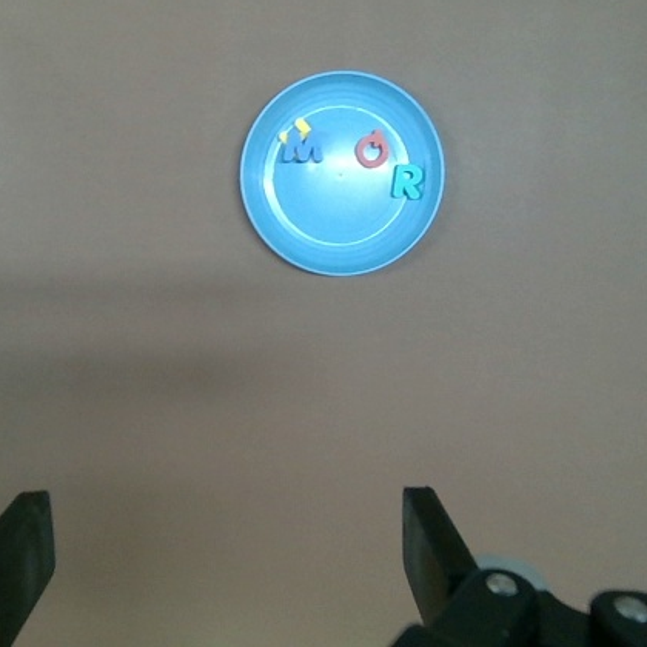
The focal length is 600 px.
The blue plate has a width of 0.197 meters.
